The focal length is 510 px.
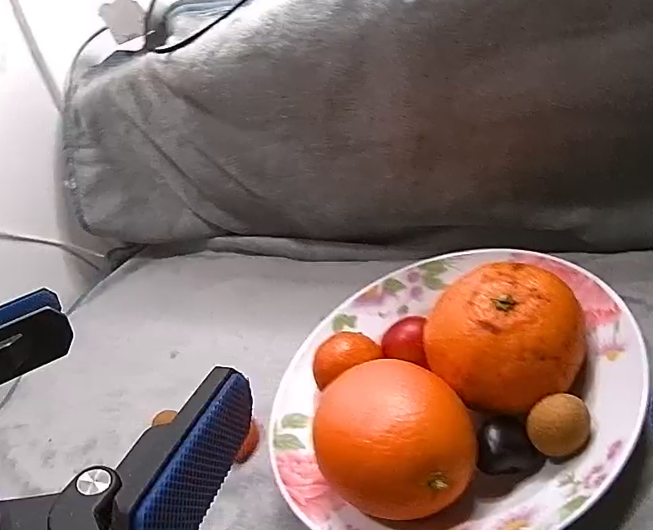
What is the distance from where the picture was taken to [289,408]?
0.255 meters

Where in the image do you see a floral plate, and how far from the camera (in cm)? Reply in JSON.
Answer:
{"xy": [620, 366], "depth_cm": 18.6}

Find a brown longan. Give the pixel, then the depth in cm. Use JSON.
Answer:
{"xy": [557, 424], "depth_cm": 17.4}

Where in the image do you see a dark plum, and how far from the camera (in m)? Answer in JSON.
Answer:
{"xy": [505, 447], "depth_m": 0.188}

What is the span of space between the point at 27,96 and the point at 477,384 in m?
0.546

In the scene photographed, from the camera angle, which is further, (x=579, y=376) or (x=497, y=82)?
(x=497, y=82)

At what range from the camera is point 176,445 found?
91 millimetres

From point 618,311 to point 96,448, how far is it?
351 mm

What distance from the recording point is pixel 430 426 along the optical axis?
0.172 metres

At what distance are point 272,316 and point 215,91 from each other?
0.162 metres

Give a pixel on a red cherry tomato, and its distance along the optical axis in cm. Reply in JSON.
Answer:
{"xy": [405, 339], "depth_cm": 25.1}

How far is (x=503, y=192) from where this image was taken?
0.279m

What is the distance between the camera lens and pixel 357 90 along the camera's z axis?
279mm

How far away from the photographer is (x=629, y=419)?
0.534ft

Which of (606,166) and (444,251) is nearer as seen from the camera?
(606,166)

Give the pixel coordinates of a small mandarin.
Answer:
[345, 355]

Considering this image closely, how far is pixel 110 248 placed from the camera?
567mm

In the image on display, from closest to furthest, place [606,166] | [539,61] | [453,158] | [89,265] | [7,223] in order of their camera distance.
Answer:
[539,61]
[606,166]
[453,158]
[7,223]
[89,265]

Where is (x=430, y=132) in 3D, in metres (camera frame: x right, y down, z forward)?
(0.056, -0.074, 0.273)

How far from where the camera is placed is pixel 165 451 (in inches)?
3.47

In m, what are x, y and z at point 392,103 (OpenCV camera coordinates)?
(0.034, -0.089, 0.272)

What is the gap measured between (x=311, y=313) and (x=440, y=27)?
0.669ft
